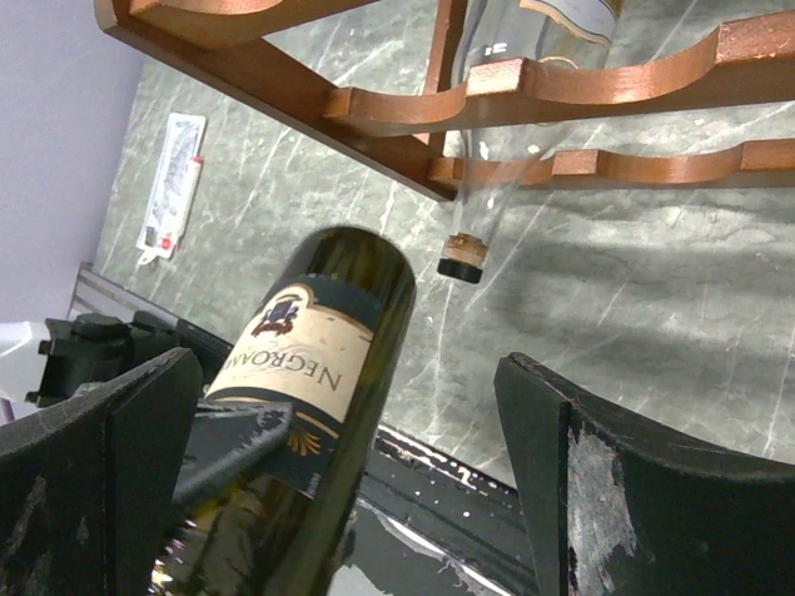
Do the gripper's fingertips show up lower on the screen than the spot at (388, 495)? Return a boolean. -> False.
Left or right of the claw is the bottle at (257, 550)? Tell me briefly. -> Easy: left.
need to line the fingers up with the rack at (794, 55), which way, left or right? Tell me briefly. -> Right, no doubt.
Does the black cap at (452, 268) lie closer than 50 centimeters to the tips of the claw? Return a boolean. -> True
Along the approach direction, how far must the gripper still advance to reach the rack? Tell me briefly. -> The rack is 8.6 centimeters ahead.
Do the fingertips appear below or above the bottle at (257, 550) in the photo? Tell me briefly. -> The fingertips appear above the bottle at (257, 550) in the photo.
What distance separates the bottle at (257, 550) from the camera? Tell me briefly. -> 17.1 centimeters, roughly.
